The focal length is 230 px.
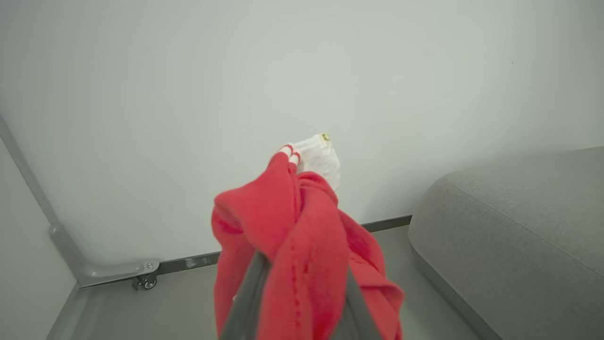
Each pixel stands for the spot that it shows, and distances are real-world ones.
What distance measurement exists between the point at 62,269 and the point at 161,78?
21.51 inches

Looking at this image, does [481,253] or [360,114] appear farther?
[360,114]

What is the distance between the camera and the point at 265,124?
608mm

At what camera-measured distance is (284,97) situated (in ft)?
1.929

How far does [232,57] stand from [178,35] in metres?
0.117

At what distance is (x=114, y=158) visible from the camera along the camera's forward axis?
0.546 meters

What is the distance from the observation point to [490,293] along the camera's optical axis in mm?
465

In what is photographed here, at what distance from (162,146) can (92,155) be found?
0.160 meters

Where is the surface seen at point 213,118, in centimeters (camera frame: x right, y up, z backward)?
(-21.9, 15.6, -56.7)

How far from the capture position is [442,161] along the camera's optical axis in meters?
0.833

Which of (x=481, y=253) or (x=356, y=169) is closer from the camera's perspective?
(x=481, y=253)

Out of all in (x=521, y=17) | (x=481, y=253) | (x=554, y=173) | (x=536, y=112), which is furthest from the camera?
(x=536, y=112)

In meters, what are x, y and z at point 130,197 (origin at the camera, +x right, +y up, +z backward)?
(-0.456, -0.042, -0.598)

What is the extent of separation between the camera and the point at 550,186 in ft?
1.600

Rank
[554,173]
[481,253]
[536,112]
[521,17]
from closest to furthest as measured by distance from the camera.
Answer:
[481,253]
[554,173]
[521,17]
[536,112]

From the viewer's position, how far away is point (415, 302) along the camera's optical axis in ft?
2.161

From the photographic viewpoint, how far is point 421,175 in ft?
2.763

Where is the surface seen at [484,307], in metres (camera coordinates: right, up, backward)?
(0.397, -0.275, -0.480)

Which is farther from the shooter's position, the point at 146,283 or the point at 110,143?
the point at 146,283

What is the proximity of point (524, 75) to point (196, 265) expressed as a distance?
4.189 feet

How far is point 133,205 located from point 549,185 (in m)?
1.025

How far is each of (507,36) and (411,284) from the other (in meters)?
0.817

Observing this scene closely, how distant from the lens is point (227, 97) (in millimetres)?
553
